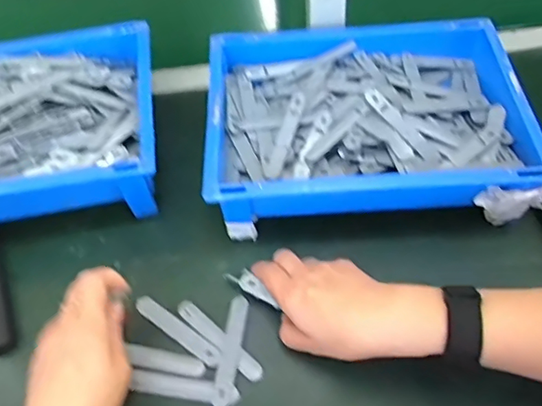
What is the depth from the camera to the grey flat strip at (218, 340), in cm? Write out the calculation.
Opposite edges: (180, 303), (261, 378)
Physical span parallel to the image plane ≈ 9.7 cm
Span in the image = √((261 − 180)² + (378 − 303)²) = 110 px
Focal length ≈ 530 px
Depth = focal length × physical span / span in the image = 530 × 9.7 / 110 = 46.7 cm
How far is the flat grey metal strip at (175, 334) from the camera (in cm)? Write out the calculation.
Opposite edges: (137, 299), (217, 362)
Physical span parallel to the image plane ≈ 9.0 cm
Span in the image = √((217 − 137)² + (362 − 299)²) = 102 px
Depth = focal length × physical span / span in the image = 530 × 9.0 / 102 = 46.8 cm
